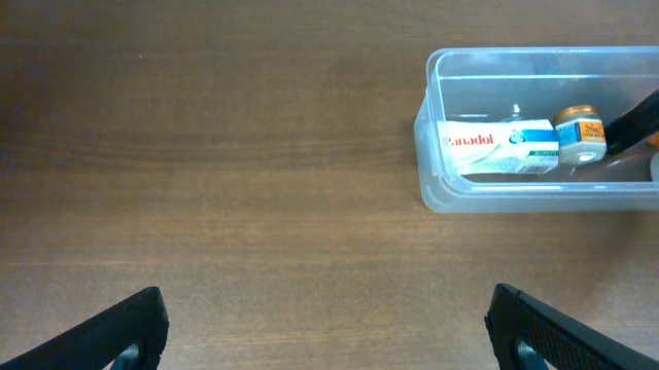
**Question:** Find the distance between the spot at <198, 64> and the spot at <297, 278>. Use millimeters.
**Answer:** 278 mm.

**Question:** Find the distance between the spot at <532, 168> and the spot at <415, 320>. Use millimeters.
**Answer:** 193 mm.

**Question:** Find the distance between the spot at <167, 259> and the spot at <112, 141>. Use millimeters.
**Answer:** 150 mm.

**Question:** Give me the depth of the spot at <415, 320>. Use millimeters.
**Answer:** 306 mm.

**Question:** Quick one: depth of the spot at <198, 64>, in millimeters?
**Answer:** 398 mm.

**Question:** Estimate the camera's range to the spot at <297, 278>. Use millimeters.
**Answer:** 316 mm.

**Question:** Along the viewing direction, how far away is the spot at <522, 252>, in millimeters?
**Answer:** 330 mm.

